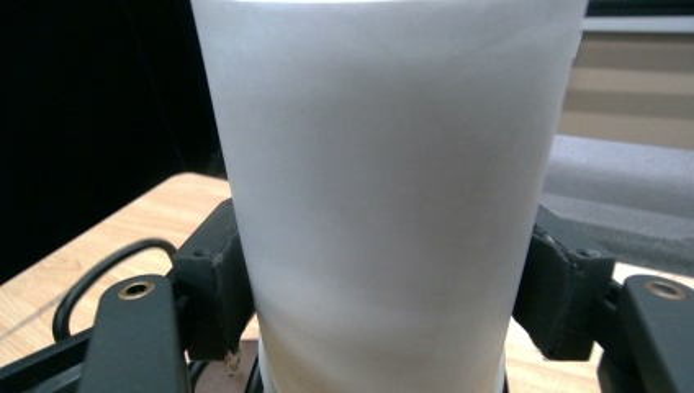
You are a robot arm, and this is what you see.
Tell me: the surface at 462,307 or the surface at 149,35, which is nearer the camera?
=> surface at 462,307
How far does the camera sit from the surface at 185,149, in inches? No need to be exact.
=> 52
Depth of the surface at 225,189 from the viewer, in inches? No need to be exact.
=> 19
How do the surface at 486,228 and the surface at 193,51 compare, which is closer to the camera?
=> surface at 486,228
